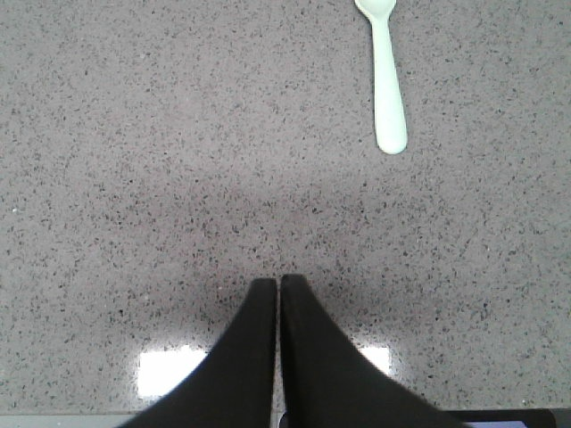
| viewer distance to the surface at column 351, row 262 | 11.9 inches |
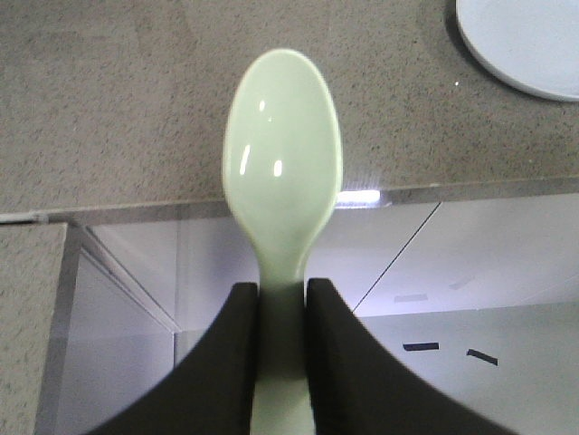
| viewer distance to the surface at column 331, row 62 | 18.0 inches |
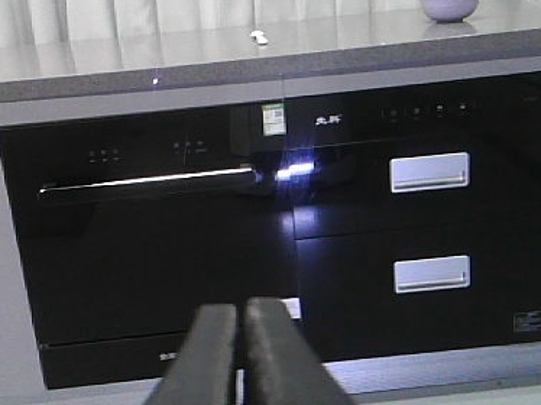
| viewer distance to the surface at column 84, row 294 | 60.2 inches |
